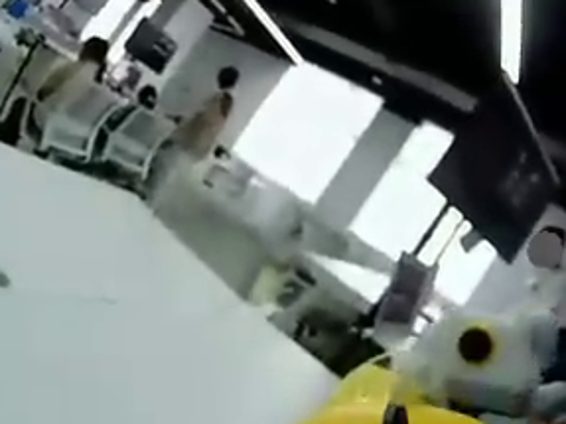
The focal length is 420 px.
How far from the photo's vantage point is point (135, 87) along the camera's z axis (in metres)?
3.662

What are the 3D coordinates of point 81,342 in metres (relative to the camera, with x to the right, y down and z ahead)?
(-0.294, 0.176, 0.523)

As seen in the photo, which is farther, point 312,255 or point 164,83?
point 164,83

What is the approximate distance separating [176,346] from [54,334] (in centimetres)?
23.6

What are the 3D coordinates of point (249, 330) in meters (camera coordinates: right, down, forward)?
(-0.084, 0.266, 0.929)

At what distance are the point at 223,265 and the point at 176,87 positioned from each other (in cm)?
560.6

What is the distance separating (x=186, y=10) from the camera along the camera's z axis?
5.664 meters

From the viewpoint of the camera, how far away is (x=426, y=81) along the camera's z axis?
4.046 m

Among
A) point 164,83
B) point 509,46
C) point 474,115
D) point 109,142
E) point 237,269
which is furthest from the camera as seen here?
point 164,83

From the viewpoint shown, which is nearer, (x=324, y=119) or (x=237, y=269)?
(x=237, y=269)

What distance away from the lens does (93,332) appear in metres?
0.562

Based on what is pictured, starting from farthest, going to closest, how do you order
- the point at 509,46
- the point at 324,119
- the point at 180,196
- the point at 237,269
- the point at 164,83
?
the point at 164,83, the point at 324,119, the point at 509,46, the point at 180,196, the point at 237,269

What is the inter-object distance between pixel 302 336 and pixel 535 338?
2.348m

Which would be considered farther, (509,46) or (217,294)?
(509,46)

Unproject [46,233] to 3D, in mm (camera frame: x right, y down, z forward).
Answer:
(-468, 41, 718)

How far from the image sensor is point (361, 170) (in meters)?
5.026

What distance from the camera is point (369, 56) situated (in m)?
4.378

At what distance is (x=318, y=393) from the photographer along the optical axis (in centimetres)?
79.9

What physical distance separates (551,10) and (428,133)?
2.806 m

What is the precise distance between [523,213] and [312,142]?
4.313 meters

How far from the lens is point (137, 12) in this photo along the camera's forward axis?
578.2cm

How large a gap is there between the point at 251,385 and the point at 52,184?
688 mm

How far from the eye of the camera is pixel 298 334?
2477mm
